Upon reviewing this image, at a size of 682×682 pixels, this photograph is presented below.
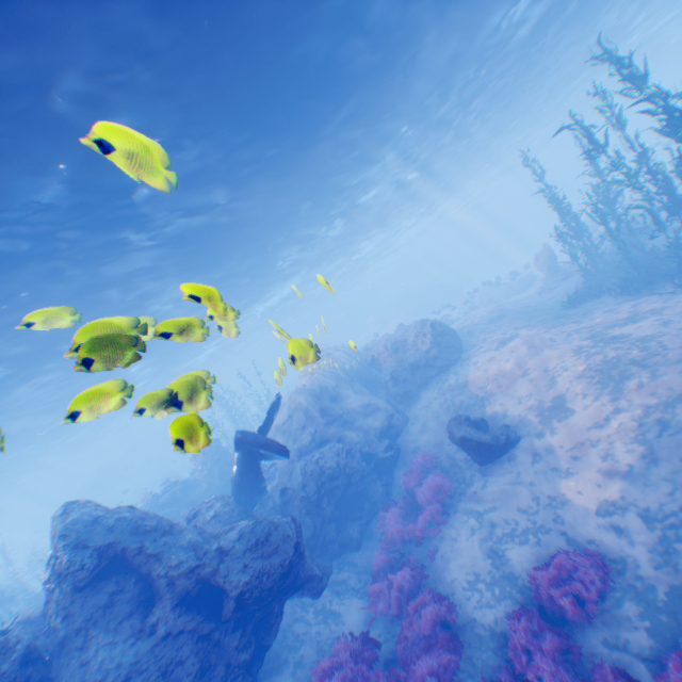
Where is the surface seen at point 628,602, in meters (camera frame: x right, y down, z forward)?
(5.35, 4.87, 6.35)

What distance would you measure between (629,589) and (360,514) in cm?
873

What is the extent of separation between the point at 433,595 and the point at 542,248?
2396 centimetres

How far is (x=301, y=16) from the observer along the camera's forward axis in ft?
30.1

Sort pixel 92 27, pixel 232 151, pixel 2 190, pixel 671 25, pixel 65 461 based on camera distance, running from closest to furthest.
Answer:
1. pixel 92 27
2. pixel 2 190
3. pixel 232 151
4. pixel 671 25
5. pixel 65 461

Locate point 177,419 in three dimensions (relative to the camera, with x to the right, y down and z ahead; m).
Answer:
(-1.44, 0.69, 3.00)

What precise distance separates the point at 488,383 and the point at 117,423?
53.6 meters

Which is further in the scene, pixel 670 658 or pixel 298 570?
pixel 298 570

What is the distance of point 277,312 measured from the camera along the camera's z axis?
4431 cm

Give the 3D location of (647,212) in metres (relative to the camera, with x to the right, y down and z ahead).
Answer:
(10.60, -4.44, 11.80)

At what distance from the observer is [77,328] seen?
57.2 feet

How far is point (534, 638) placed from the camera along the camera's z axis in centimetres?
655

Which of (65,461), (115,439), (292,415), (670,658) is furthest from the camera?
(115,439)

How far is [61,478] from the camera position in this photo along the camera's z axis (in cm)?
7000

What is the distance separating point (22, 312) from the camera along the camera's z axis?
1368 cm

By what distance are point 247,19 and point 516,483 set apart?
14180 millimetres

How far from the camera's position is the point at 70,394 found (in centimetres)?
2611

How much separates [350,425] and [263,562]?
8.65m

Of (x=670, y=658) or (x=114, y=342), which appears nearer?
(x=114, y=342)

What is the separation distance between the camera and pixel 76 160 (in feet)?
30.0

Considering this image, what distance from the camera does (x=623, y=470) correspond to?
25.5 feet

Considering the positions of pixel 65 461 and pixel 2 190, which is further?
pixel 65 461

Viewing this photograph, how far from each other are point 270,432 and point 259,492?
19.9ft
